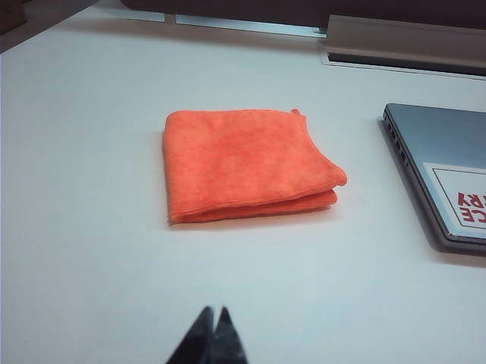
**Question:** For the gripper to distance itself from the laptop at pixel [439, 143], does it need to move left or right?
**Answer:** left

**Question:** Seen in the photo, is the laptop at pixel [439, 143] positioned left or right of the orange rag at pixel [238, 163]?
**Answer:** right

